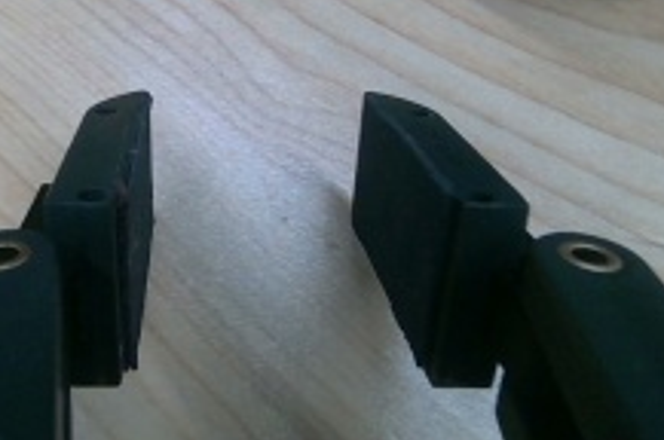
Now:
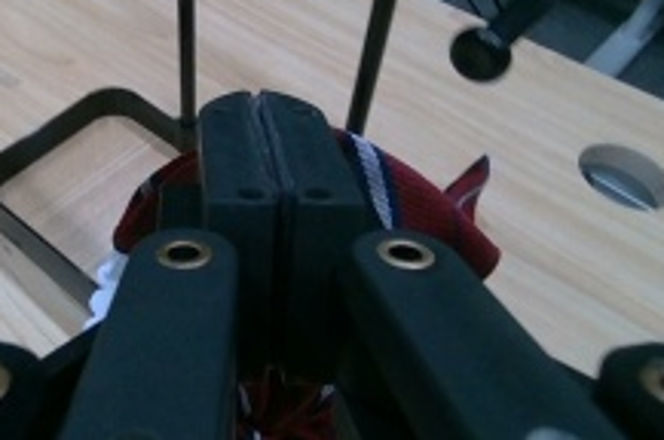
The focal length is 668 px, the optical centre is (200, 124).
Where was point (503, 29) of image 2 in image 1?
moved
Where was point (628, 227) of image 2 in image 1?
out of view
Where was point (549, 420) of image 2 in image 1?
on the gripper
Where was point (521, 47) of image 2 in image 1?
out of view
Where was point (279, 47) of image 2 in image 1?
out of view
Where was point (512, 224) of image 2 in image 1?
out of view
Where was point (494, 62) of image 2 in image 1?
moved
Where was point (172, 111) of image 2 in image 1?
out of view
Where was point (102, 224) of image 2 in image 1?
out of view
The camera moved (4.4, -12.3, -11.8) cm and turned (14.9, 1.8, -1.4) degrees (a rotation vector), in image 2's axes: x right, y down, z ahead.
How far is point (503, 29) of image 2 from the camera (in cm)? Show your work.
Same point in image 1: it moved, so can't triangulate
Depth by eye: about 14.5 cm
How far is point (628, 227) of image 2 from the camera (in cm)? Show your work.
Same point in image 1: out of view, so can't triangulate
Depth by eye: about 34.7 cm
